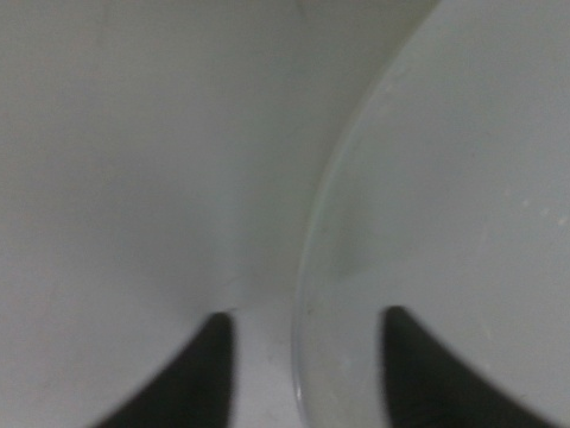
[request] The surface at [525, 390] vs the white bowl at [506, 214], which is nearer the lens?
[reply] I'd say the white bowl at [506, 214].
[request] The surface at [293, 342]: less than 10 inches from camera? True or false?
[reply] true
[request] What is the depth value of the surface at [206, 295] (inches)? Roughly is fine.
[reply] About 5 inches.
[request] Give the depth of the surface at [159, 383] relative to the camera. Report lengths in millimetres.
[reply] That's 87 millimetres.
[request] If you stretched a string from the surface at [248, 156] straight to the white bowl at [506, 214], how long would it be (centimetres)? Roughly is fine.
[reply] Roughly 7 centimetres in a straight line.
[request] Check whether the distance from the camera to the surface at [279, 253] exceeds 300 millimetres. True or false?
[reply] false
